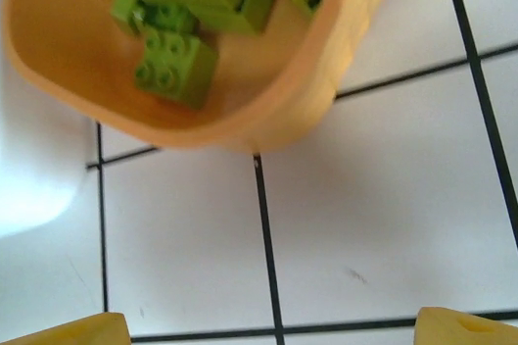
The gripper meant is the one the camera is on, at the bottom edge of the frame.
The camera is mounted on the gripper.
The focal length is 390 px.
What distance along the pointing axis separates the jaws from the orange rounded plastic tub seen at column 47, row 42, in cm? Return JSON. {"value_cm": 13.1}
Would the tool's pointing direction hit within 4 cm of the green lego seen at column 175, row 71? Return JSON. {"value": false}
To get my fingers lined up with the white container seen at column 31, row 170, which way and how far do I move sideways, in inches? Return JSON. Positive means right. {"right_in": -4.5}
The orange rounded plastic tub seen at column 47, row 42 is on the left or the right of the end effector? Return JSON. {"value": "left"}
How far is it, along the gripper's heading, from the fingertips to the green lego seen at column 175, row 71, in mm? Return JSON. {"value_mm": 123}
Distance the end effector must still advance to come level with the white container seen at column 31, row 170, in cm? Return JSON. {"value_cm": 10.3}
